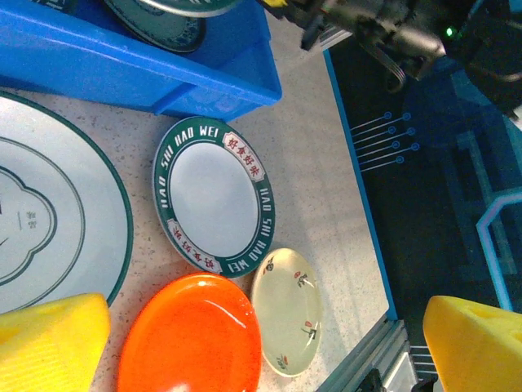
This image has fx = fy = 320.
Would the green-rimmed plate at pixel (176,33) survive a crop that discards the left half of the image? Return JSON.
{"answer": "no"}

Suppose a fan blew on the blue plastic bin at pixel (82,56) from the side that faces away from the centre of the picture. Which way would it get pushed, left or right? Return JSON.
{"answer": "right"}

